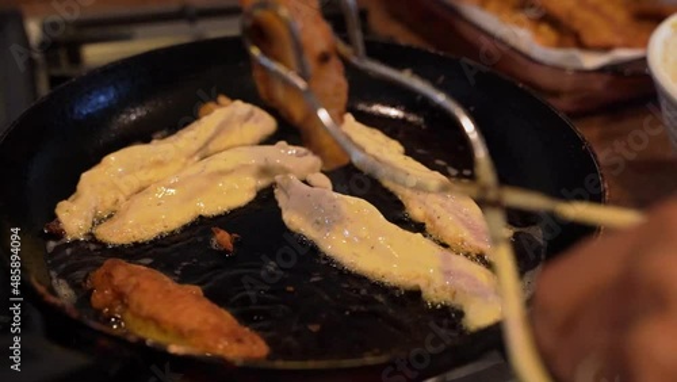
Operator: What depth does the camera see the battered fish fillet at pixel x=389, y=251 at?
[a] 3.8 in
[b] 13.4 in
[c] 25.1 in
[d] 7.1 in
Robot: c
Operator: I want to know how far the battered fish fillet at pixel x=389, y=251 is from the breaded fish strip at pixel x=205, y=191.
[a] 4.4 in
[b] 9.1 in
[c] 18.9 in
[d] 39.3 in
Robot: a
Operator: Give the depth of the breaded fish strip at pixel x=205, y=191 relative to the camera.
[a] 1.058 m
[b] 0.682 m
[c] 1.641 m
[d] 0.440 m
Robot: b
